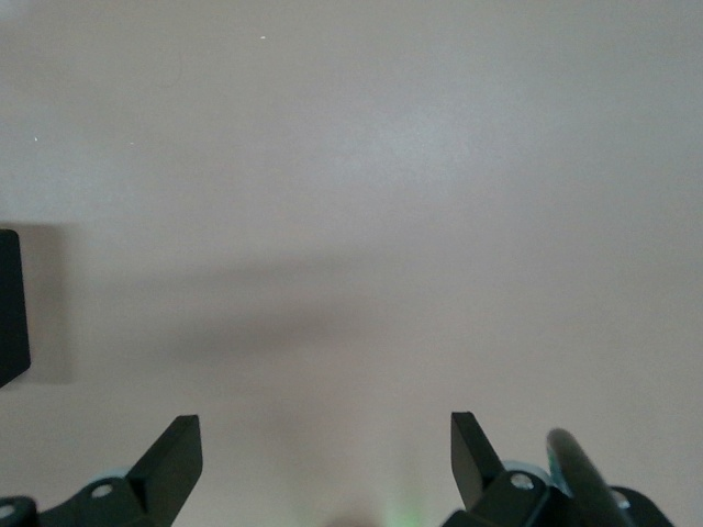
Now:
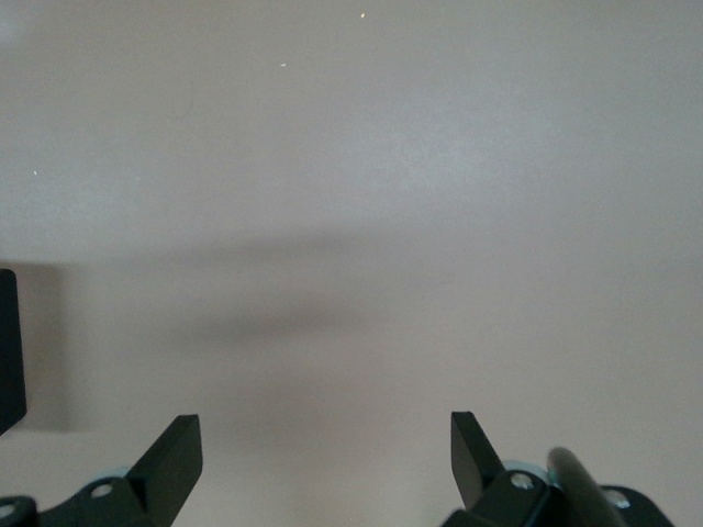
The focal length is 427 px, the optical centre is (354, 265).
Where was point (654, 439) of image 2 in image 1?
[603, 375]
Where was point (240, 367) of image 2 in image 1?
[228, 317]
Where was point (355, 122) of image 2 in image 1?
[329, 89]
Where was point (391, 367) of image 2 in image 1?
[367, 314]
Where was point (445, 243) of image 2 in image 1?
[413, 198]
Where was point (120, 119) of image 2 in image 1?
[115, 88]
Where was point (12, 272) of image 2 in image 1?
[15, 233]
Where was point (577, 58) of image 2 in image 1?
[525, 31]
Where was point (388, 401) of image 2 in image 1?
[364, 345]
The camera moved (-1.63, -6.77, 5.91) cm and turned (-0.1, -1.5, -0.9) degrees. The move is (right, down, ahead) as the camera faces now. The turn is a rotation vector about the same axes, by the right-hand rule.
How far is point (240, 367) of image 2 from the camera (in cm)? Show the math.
Match in image 1: (228, 317)
Lens distortion: small
Corrected for the turn = (228, 317) rotated by (0.1, 1.5, 0.9) degrees = (239, 314)
Parallax in y = 314 - 367 = -53 px
Pixels from centre = 314 - 265 = 49 px
Depth = (focal length * move down - pixels from centre * move ahead) / parallax = (427 * (-6.77) - 49 * 5.91) / (-53) = (-2890.79 - 289.59) / (-53) = -3180.38 / (-53) = 60.0 cm
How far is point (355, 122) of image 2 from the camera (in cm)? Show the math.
Match in image 1: (329, 89)
Lens distortion: small
Corrected for the turn = (329, 89) rotated by (0.1, 1.5, 0.9) degrees = (343, 88)
Parallax in y = 88 - 122 = -34 px
Pixels from centre = 88 - 265 = -177 px
Depth = (focal length * move down - pixels from centre * move ahead) / parallax = (427 * (-6.77) - (-177) * 5.91) / (-34) = (-2890.79 - (-1046.07)) / (-34) = -1844.72 / (-34) = 54.3 cm
